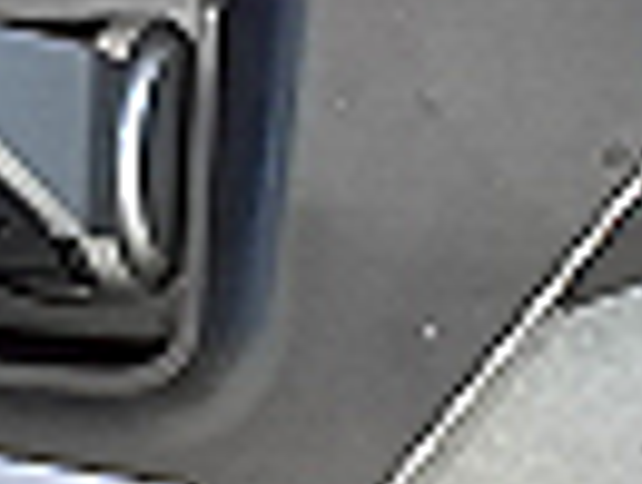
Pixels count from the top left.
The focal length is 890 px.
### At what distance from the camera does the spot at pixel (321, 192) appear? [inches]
approx. 16.3 inches

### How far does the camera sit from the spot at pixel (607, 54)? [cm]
approx. 39.7 centimeters

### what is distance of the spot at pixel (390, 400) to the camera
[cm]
approx. 39.7 centimeters

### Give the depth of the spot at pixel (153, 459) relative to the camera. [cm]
approx. 42.1 centimeters

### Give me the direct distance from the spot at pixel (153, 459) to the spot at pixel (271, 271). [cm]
approx. 10.8 centimeters

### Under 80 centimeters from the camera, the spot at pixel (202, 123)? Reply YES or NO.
YES

